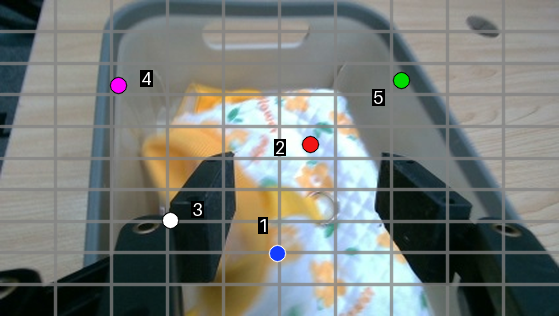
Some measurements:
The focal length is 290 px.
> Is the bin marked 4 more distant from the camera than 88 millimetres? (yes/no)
yes
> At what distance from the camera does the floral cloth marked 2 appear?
212 millimetres
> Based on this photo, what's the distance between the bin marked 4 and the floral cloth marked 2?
128 millimetres
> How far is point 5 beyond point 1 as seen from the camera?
58 millimetres
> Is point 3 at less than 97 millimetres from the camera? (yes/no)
yes
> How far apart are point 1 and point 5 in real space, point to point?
149 millimetres
